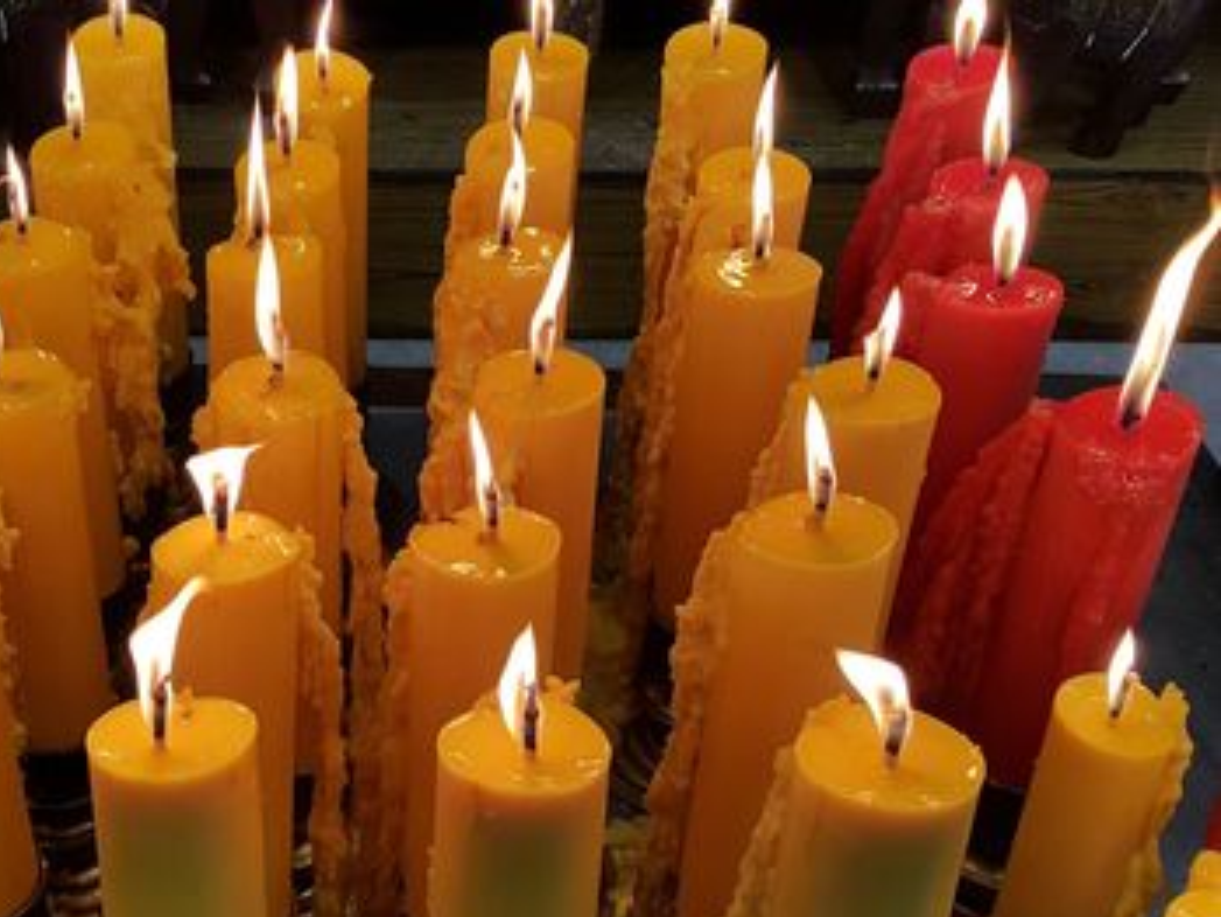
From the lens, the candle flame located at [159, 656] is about 89 centimeters away.
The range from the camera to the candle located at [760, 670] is 102 centimeters.
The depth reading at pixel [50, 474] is 109 centimeters.
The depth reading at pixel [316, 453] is 109 centimeters.
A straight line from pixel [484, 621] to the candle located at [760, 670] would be 11 centimeters long.
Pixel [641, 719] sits 123 centimeters from the camera.
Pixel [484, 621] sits 99 centimeters from the camera.
